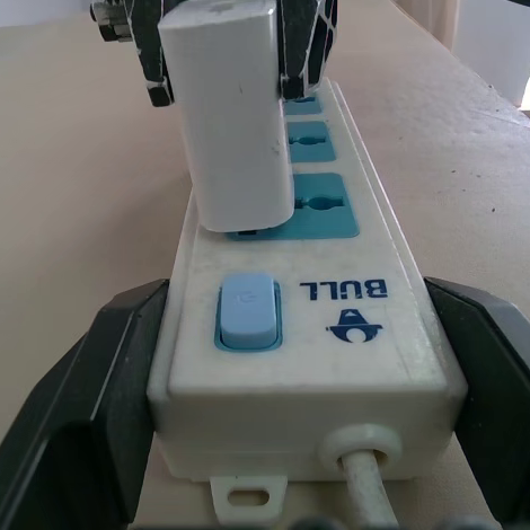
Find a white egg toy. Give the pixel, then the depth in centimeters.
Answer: I can't spot any white egg toy.
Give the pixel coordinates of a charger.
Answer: <230, 112>
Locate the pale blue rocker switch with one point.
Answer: <248, 311>
